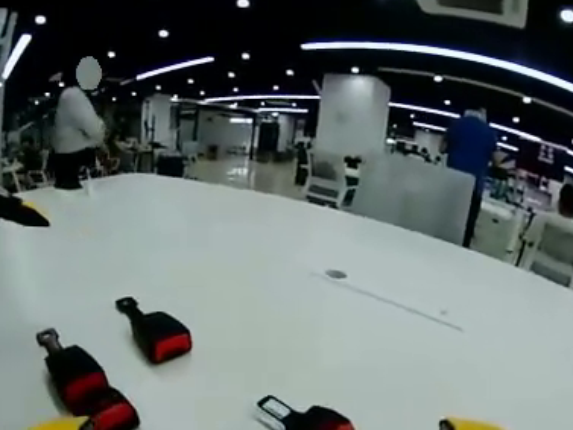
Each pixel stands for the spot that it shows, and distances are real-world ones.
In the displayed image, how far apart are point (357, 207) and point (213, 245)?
2.447 ft

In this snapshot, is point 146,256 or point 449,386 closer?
point 449,386

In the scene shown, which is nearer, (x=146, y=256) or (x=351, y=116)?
(x=146, y=256)

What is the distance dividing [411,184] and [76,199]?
1.283m

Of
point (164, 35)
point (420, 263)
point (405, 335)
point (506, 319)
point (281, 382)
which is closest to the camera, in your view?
point (281, 382)

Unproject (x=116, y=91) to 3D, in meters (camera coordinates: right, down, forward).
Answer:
(-3.385, -2.755, 5.673)

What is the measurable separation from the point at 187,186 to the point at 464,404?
1.360 metres

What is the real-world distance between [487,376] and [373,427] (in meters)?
0.204

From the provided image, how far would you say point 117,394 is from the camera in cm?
20.8

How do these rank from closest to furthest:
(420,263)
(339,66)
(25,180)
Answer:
(420,263) < (25,180) < (339,66)

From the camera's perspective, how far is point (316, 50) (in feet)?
16.303

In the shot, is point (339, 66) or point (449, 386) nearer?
point (449, 386)

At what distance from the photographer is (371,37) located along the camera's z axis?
405.1 cm

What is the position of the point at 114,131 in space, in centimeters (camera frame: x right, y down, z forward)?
(-334.5, -184.4, 565.5)

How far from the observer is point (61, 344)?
286mm

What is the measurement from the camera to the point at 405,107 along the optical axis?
6.099 m

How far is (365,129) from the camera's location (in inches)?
212.79

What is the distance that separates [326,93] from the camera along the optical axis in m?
5.568

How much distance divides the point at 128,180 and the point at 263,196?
786mm

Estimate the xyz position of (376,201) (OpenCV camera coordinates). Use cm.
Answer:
(35.2, -6.3, 123.2)

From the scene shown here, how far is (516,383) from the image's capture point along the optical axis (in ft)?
1.004

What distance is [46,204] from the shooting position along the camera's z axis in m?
0.987

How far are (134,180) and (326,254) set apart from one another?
124.7cm
